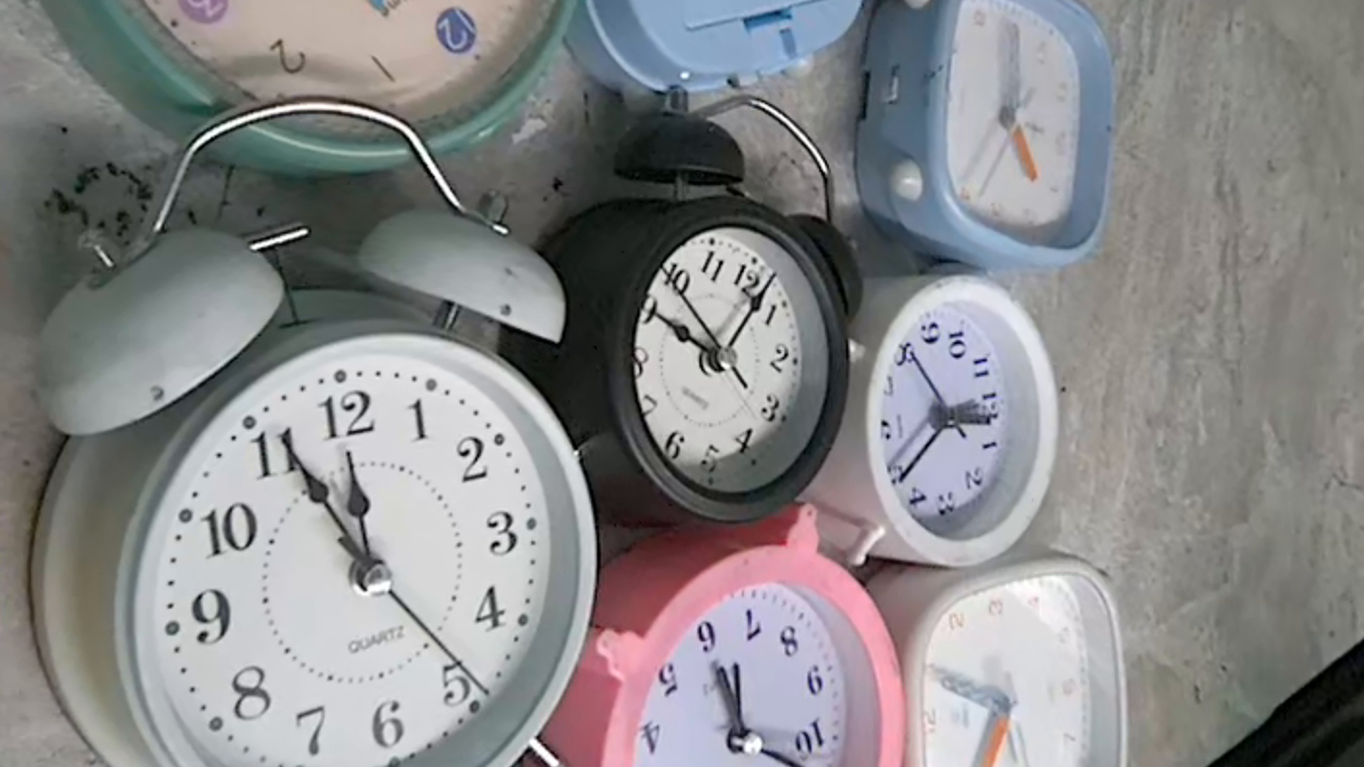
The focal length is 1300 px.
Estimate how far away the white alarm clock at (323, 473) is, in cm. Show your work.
Physical size ~ 10.9 cm
Opposite edges: (58, 464), (581, 483)
Apparent size = sqrt((581 - 58)**2 + (483 - 464)**2) = 523 px
Distance from the camera = focal length * physical size / apparent size = 1300 * 10.9 / 523 = 27.1 cm
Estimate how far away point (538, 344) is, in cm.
33.6
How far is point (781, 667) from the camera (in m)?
0.371
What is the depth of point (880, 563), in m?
0.430
